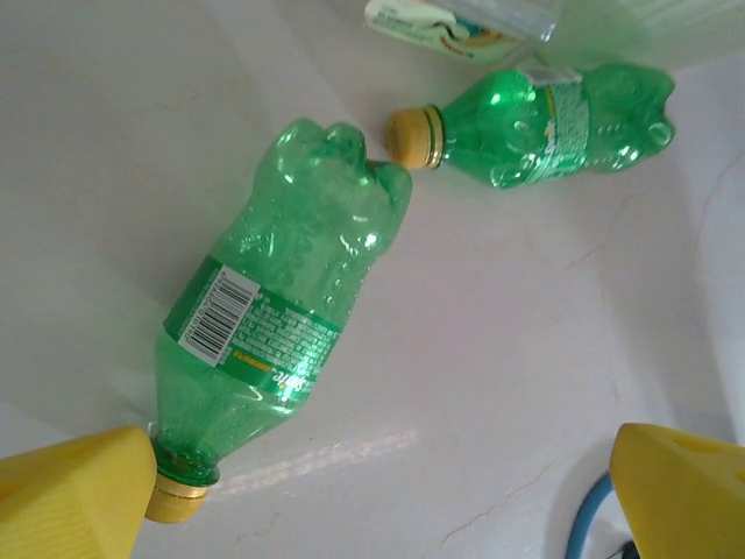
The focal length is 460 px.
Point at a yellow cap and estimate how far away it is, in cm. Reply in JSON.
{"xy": [175, 501], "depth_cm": 16.3}
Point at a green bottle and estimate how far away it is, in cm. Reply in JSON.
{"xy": [257, 320], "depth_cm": 15.3}
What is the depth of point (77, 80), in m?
0.176
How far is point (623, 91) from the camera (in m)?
0.240
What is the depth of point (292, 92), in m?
0.218
